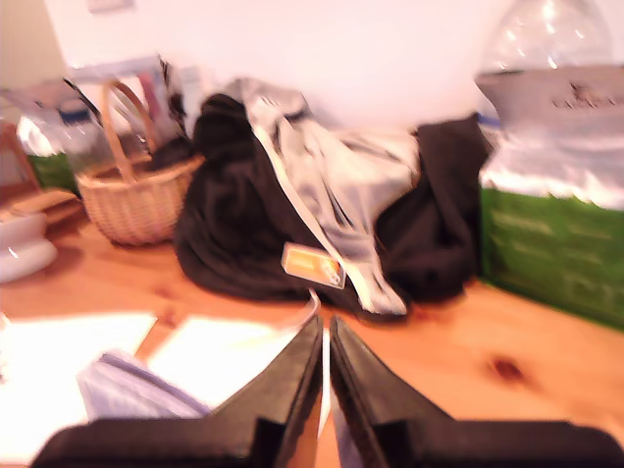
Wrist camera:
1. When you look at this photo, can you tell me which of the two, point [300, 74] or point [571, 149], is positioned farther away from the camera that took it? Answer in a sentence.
Point [300, 74] is the more distant one.
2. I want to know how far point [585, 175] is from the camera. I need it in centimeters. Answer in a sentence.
Its depth is about 41.6 centimetres.
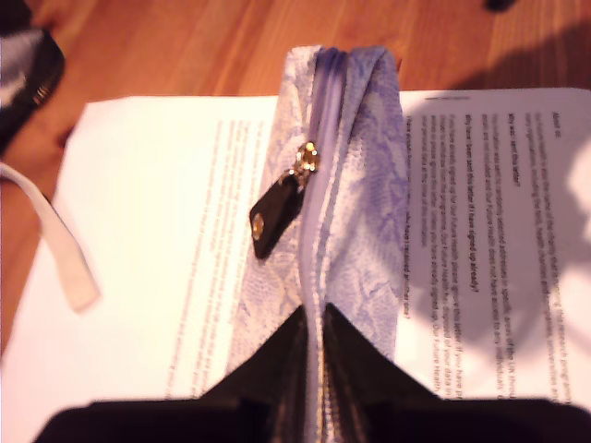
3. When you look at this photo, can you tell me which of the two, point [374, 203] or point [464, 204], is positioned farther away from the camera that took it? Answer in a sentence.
Point [464, 204] is the more distant one.
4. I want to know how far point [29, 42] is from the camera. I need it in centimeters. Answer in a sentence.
Its depth is about 27.5 centimetres.
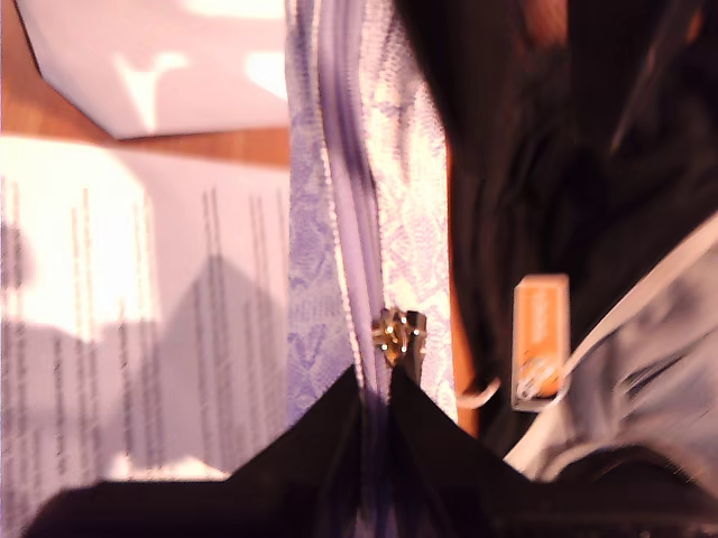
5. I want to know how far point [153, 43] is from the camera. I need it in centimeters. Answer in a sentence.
Its depth is about 25.8 centimetres.
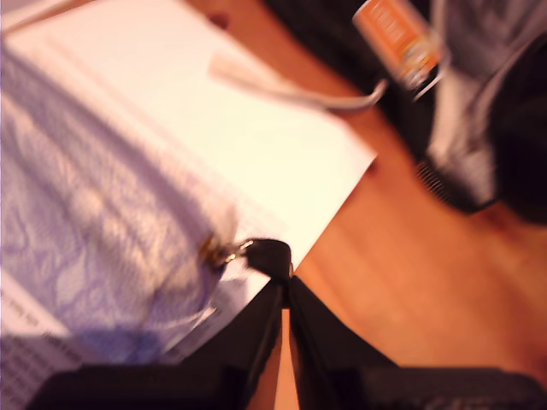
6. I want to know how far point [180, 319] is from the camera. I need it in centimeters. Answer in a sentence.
Its depth is about 17.4 centimetres.
